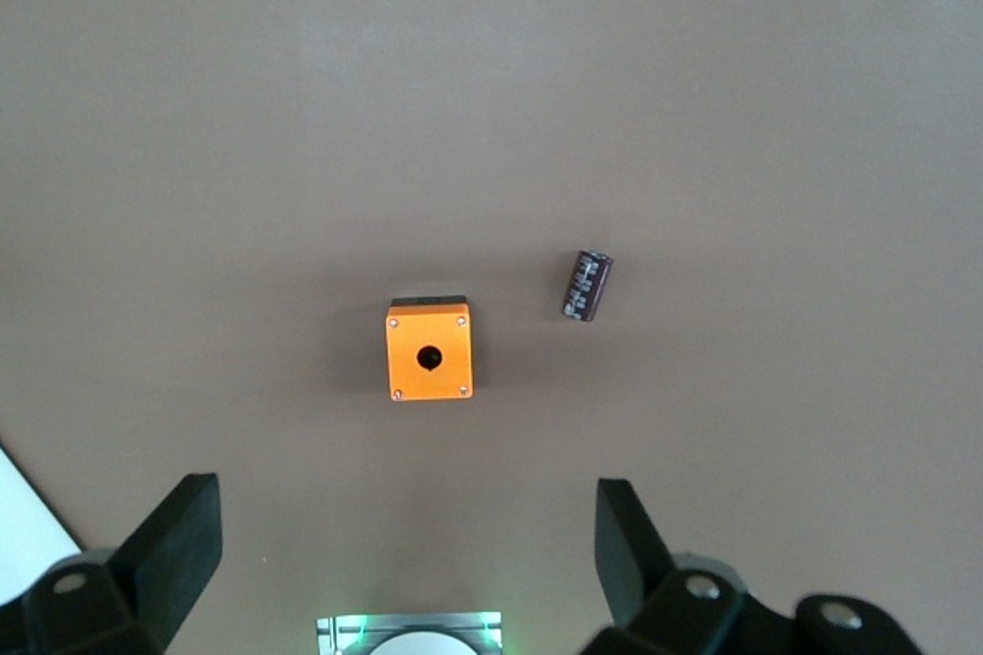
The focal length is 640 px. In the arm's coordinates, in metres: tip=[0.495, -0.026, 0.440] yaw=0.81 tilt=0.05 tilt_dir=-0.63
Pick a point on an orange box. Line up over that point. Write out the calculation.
Orange box: at (428, 329)
Spot straight below the gripper: (436, 245)
Error right in the picture ≈ -0.007 m
Error up in the picture ≈ -0.065 m
Picture right, in the arm's axes = (cos(yaw), sin(yaw)) = (cos(0.81), sin(0.81)) = (0.689, 0.724)
Picture up, in the arm's axes = (-sin(yaw), cos(yaw)) = (-0.724, 0.689)
Move = error right × picture right + error up × picture up = -0.007 × (0.689, 0.724) + (-0.065) × (-0.724, 0.689) = (0.042, -0.050) m
Goal = tip + move = (0.495, -0.026) + (0.042, -0.050) = (0.537, -0.076) m
Distance to move = √(0.042² + (-0.050)²) = 0.065 m
Lined up before moving (within 0.02 m)? 0.065 ≥ 0.02, so no
